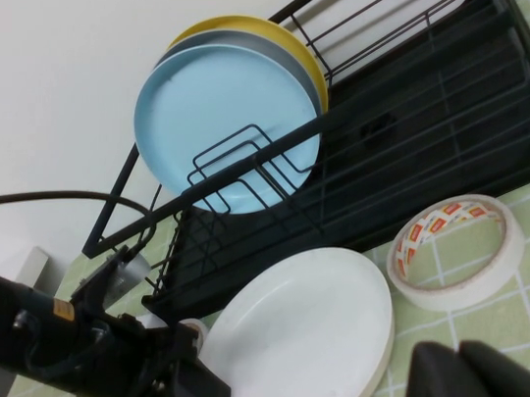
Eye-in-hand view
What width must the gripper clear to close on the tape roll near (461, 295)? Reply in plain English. The span of the tape roll near (461, 295) from edge to edge is 3.4 inches.
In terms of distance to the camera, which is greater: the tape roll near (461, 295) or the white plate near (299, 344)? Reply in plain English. Of the tape roll near (461, 295) and the white plate near (299, 344), the more distant from the viewpoint is the white plate.
